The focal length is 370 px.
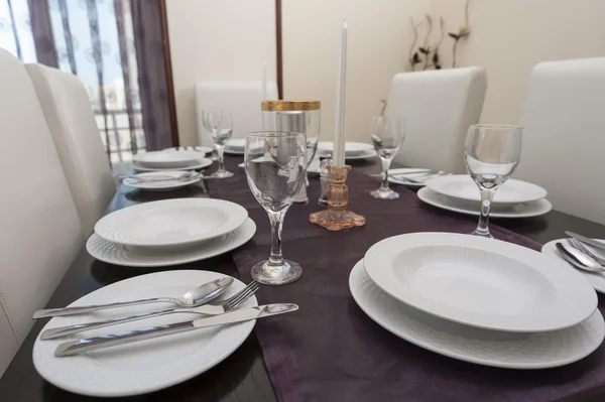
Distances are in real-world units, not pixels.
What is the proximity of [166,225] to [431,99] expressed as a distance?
117cm

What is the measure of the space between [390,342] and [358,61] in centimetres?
256

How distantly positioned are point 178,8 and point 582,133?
2.12m

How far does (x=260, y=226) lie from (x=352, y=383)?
406mm

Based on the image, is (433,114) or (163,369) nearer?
(163,369)

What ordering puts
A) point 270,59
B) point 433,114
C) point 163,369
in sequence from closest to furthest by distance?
point 163,369, point 433,114, point 270,59

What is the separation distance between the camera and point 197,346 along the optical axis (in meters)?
0.33

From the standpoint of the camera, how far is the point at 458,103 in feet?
4.38

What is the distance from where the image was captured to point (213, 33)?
228cm

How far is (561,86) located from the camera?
1.02 m

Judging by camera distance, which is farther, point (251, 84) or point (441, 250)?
point (251, 84)

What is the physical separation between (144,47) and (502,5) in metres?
2.10

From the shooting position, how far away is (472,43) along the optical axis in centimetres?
231

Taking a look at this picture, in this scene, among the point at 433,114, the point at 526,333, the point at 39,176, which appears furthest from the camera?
the point at 433,114

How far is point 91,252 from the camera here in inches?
20.9

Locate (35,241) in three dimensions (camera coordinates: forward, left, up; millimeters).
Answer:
(630, 456, -69)

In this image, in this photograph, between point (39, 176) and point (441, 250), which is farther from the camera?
point (39, 176)

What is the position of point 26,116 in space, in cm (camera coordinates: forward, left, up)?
(75, 56, 17)

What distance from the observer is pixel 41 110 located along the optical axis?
0.86 meters

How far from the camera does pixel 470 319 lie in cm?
32

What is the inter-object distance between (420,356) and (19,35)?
8.72 feet

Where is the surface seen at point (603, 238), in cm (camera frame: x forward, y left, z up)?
(62, -51, -6)

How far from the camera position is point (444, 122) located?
4.59ft
